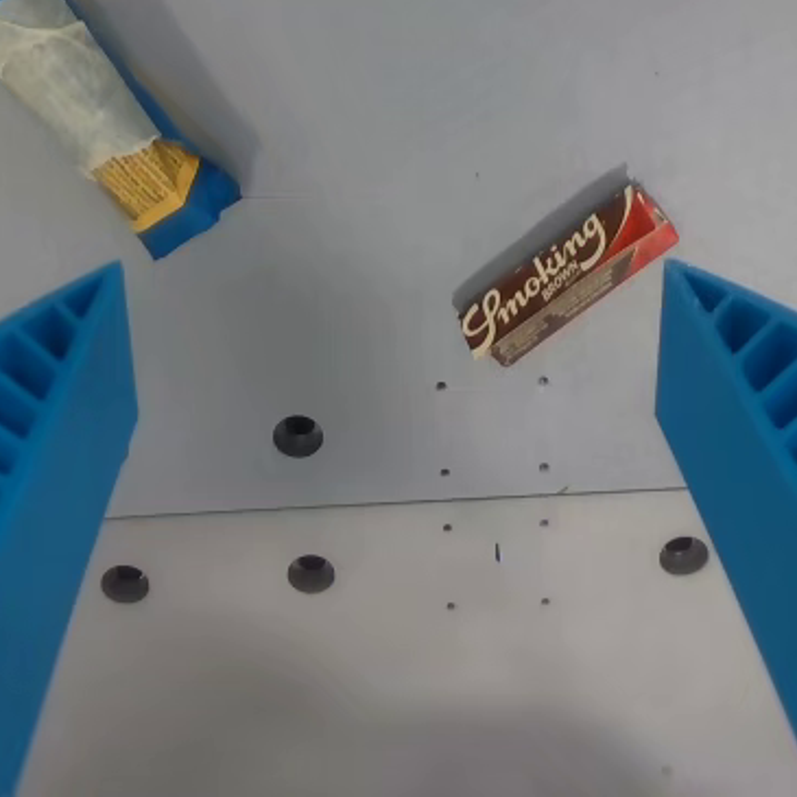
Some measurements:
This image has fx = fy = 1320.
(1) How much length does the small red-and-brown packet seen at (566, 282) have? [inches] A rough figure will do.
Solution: roughly 3 inches
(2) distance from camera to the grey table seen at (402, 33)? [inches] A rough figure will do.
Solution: roughly 16 inches
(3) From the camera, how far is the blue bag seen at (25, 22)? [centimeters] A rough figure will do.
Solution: roughly 38 centimeters
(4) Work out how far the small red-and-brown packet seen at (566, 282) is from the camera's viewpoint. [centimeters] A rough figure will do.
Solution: roughly 42 centimeters
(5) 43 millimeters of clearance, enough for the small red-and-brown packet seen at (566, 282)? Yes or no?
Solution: yes
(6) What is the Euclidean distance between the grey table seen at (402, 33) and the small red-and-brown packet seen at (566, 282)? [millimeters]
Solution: roughly 95 millimeters
